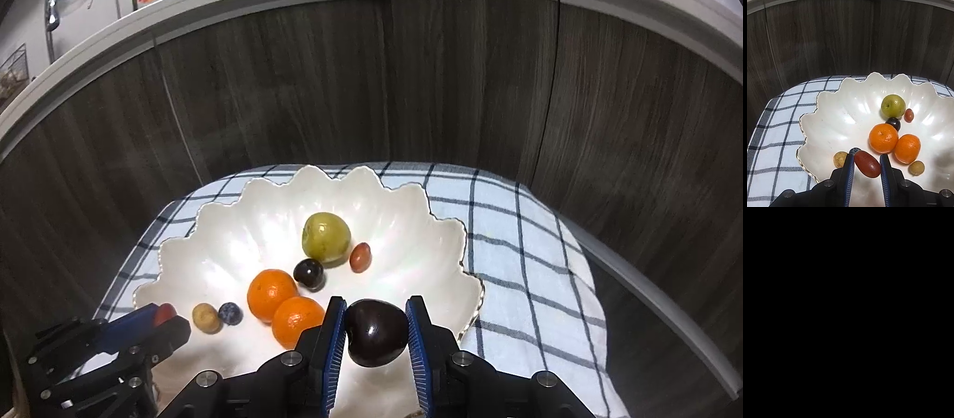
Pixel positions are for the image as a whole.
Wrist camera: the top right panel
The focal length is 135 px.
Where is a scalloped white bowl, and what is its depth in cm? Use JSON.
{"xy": [829, 114], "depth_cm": 23.1}
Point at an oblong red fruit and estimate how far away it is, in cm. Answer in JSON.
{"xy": [867, 164], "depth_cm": 11.2}
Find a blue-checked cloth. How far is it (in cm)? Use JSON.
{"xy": [769, 150], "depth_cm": 20.8}
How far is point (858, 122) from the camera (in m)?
0.261
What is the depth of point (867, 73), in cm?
69.2
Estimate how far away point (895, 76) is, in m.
0.279
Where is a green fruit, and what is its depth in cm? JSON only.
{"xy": [893, 105], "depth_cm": 24.0}
